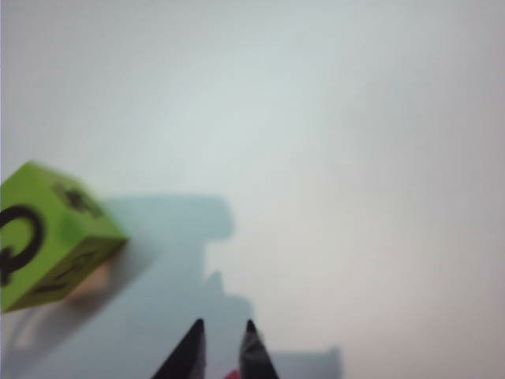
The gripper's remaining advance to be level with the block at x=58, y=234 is 74 millimeters.
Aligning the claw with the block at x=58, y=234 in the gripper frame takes 87 millimeters to the left and 22 millimeters down.
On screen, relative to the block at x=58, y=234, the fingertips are lower.
